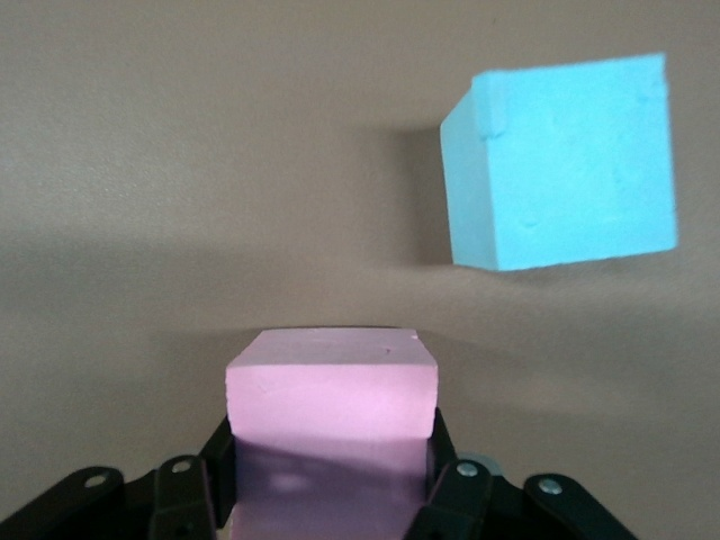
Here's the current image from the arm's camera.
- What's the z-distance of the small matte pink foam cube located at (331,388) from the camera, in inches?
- approx. 4.9 inches
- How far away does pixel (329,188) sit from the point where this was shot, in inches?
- approx. 7.5 inches
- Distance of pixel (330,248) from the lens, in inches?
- approx. 7.5 inches
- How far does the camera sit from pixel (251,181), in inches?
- approx. 7.4 inches
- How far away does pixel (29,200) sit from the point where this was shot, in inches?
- approx. 7.3 inches
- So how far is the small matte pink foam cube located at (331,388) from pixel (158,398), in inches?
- approx. 4.3 inches
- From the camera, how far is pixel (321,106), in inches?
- approx. 7.4 inches
